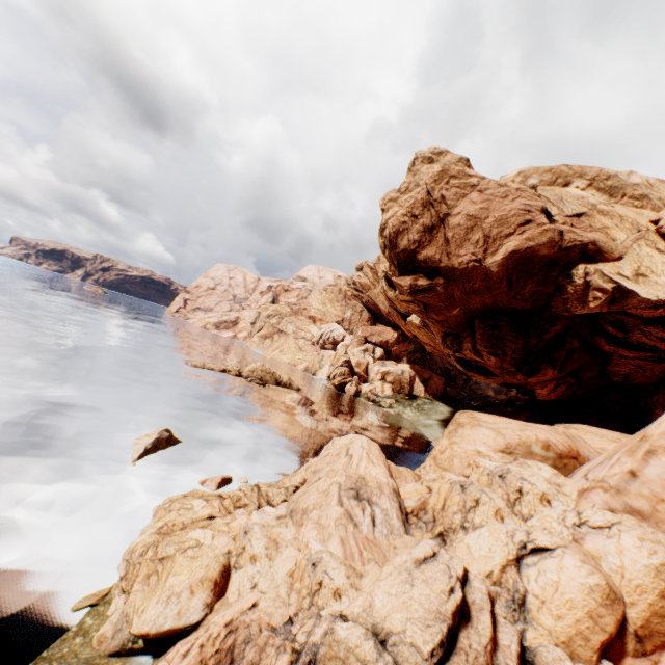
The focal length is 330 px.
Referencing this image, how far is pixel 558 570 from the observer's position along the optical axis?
7051 millimetres

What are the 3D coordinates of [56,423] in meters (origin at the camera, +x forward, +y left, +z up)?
(18.14, 15.05, -4.96)

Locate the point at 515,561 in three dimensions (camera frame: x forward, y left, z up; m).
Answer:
(7.69, -4.24, -5.30)

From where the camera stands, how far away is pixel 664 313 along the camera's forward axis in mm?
30328

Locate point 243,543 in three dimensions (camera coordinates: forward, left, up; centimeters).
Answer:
(857, 229, -545)

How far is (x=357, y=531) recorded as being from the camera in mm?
8242

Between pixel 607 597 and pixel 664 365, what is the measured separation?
41910 millimetres

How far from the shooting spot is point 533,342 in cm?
3847

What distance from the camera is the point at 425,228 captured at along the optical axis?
3834 cm

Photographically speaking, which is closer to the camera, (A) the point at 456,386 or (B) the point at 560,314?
(B) the point at 560,314

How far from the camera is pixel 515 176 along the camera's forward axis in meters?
45.4

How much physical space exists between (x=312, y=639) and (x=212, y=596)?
2949 mm

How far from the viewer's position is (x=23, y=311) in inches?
1778

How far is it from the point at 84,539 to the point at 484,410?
6590cm

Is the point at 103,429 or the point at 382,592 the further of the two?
the point at 103,429

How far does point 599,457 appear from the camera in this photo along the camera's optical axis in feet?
32.3

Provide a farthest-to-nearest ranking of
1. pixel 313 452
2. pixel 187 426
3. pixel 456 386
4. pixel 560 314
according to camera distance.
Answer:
pixel 456 386 > pixel 560 314 > pixel 313 452 > pixel 187 426

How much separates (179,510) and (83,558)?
2985mm

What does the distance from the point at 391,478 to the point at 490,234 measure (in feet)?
103

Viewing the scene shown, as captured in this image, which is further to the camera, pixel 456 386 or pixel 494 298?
pixel 456 386

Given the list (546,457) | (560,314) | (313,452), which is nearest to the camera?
(546,457)

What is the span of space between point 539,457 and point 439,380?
6540 centimetres

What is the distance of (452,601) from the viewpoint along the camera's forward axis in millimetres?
5840
